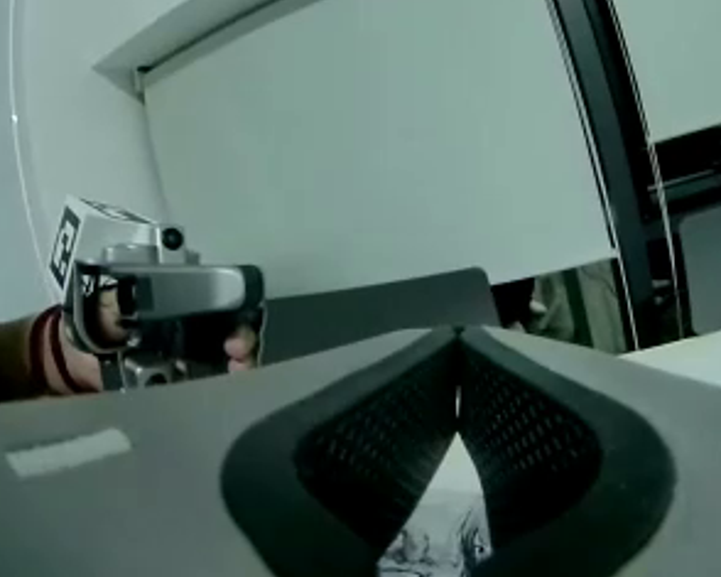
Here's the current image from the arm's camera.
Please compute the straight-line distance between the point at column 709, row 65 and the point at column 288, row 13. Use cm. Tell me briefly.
Approximately 106.4 centimeters.
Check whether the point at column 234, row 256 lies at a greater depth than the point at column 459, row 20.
yes
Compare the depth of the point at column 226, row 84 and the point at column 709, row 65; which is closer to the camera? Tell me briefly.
The point at column 709, row 65 is in front.
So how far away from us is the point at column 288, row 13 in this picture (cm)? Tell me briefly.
About 79.0 centimeters from the camera.
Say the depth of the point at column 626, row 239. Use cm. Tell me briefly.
73.6 centimeters, roughly.
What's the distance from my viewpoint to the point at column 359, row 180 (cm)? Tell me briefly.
Depth: 88.2 centimeters.
